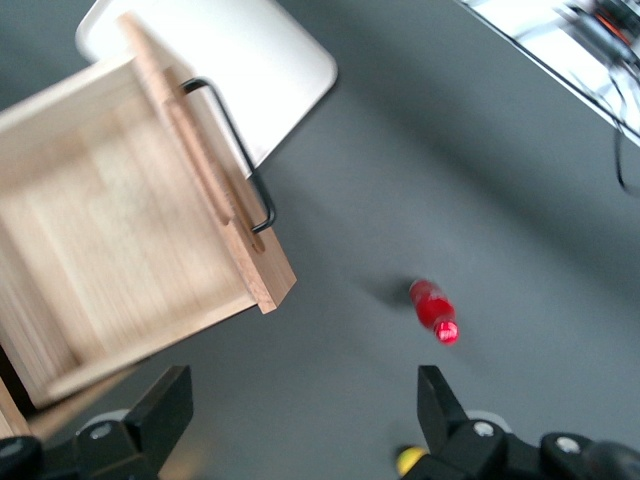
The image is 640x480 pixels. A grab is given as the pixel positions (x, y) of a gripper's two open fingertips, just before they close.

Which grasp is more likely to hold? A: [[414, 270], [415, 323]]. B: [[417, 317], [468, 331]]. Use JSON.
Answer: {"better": "B", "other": "misses"}

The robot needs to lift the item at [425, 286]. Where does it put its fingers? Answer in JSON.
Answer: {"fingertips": [[423, 331], [458, 312]]}

